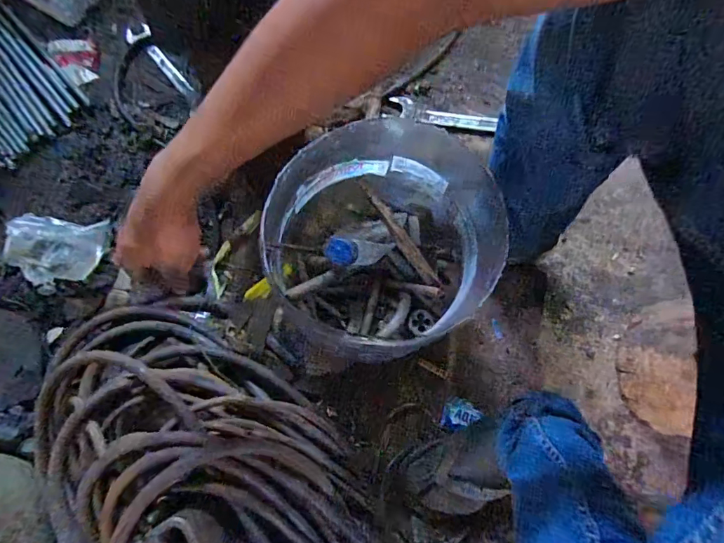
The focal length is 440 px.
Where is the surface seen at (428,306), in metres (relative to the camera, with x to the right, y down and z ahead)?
(0.095, 0.050, 0.625)

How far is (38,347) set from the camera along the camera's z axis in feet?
2.22

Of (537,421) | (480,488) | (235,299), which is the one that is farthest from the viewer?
(235,299)

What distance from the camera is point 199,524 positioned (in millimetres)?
467

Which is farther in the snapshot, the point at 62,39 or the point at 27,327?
the point at 62,39

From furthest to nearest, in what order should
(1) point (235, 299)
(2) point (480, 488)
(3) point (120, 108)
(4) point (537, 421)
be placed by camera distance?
(3) point (120, 108) → (1) point (235, 299) → (2) point (480, 488) → (4) point (537, 421)

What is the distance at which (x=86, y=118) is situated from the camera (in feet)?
2.50

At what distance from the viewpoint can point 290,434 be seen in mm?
583

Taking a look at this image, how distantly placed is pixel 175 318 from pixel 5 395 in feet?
0.90

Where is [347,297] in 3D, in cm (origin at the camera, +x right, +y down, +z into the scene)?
(-2.1, 3.8, 63.6)

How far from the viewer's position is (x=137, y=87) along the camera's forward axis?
775 mm

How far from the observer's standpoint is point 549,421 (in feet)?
1.68

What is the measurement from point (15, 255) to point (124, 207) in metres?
0.17

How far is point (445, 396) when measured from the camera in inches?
26.18

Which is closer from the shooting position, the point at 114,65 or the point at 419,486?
the point at 419,486

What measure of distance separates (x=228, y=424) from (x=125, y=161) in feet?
1.60

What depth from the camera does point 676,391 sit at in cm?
56.8

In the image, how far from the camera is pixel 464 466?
1.997 feet

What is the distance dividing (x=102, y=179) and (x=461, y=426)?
70.7cm

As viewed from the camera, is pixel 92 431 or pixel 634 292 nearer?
pixel 92 431

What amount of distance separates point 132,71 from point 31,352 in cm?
50.3

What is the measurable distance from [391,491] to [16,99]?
882mm

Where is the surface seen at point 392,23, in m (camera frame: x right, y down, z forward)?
(0.018, -0.144, 0.255)
